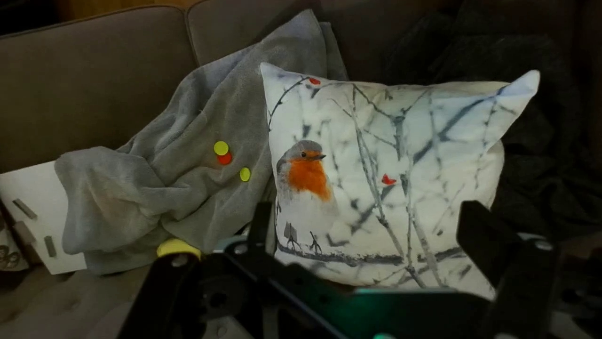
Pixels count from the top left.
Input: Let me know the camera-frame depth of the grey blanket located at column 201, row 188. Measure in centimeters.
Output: 78.1 centimeters.
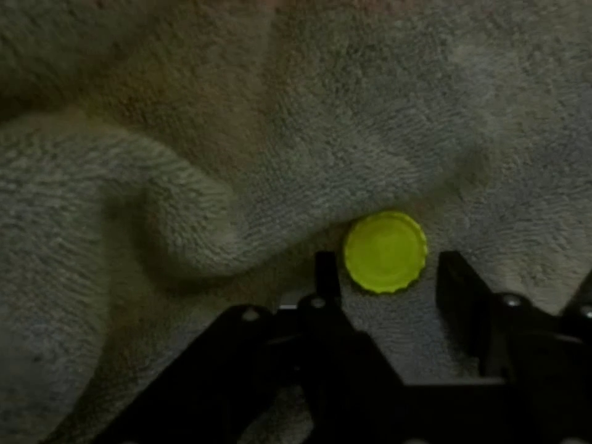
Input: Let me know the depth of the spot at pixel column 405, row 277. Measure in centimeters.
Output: 16.4 centimeters.
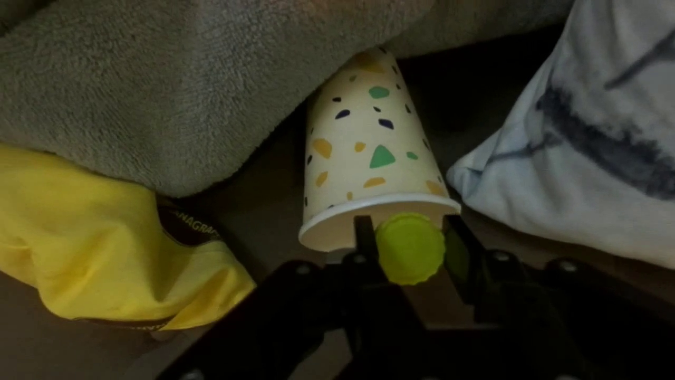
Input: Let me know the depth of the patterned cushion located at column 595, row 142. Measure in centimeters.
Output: 16.6 centimeters.
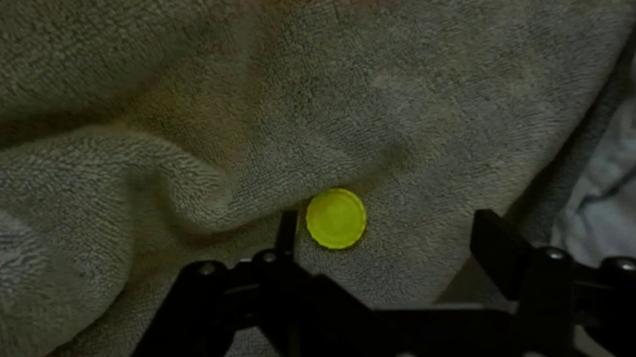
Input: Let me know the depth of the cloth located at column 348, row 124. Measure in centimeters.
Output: 17.7 centimeters.
